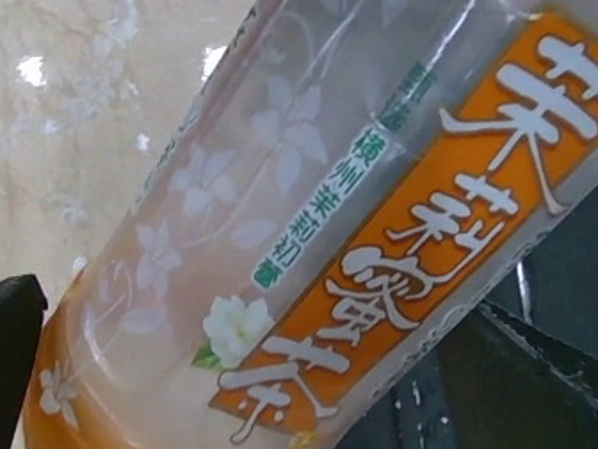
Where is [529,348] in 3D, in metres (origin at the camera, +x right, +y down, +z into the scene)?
(0.034, 0.018, 0.106)

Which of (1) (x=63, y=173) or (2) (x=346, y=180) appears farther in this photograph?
(1) (x=63, y=173)

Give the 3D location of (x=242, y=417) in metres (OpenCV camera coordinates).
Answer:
(-0.010, 0.032, 0.119)

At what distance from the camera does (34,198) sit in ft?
1.172

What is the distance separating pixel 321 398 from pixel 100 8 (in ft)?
1.028

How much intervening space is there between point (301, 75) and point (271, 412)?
57 millimetres

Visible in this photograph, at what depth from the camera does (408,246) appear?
3.93 inches

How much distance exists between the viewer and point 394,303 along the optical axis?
10.6 centimetres

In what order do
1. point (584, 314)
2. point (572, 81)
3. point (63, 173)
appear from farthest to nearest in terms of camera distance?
point (63, 173), point (584, 314), point (572, 81)

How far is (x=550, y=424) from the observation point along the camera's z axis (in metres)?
0.093

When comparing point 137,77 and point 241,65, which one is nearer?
point 241,65

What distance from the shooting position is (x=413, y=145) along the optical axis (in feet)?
0.300

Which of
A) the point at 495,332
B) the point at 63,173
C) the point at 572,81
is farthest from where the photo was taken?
the point at 63,173

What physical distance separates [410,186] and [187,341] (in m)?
0.046

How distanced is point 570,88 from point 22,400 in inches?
4.53

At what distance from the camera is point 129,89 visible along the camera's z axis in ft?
1.179

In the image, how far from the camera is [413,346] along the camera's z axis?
11.3 centimetres

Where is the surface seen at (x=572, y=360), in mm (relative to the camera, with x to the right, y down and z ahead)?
(39, 19, 102)

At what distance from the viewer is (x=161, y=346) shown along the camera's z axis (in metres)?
0.117

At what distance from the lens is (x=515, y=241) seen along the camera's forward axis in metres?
0.102

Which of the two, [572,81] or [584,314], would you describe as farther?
[584,314]

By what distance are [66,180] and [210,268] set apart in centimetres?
27.1

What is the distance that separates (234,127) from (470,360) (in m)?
0.060
